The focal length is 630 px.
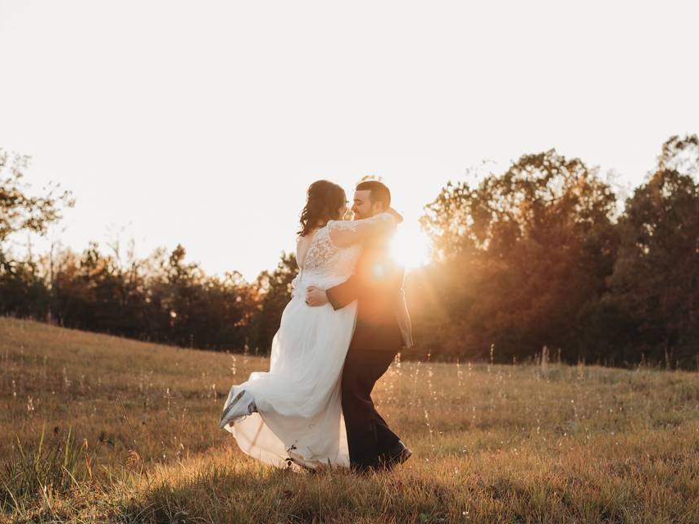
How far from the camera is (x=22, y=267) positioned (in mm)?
45922

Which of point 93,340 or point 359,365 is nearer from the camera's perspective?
point 359,365

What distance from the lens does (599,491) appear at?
14.9 feet

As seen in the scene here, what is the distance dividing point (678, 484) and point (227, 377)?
39.1ft

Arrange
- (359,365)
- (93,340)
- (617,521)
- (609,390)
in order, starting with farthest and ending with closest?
1. (93,340)
2. (609,390)
3. (359,365)
4. (617,521)

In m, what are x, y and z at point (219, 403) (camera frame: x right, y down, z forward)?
(-2.38, 2.58, 11.52)

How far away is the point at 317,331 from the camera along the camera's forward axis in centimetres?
536

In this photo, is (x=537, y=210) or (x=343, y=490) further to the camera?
(x=537, y=210)

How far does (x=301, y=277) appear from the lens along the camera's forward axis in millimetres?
5681

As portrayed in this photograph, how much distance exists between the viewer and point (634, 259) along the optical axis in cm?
3031

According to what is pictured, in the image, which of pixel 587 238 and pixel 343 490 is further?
pixel 587 238

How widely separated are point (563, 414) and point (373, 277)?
615cm

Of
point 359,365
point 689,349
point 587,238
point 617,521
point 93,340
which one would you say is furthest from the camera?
point 587,238

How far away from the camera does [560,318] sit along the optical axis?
112ft

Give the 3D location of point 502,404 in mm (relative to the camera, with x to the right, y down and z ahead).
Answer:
(2707, 2511, 11124)

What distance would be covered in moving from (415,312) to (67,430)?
105 feet

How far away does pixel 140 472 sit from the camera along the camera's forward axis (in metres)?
5.39

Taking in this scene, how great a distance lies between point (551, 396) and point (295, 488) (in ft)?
29.5

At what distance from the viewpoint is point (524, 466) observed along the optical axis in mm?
5397

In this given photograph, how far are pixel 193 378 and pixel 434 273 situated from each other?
2668 cm

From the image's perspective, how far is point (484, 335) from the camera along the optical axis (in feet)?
120

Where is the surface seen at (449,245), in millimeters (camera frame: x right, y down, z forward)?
(6489, -1088, 40885)

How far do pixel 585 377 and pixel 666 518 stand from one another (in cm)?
1183
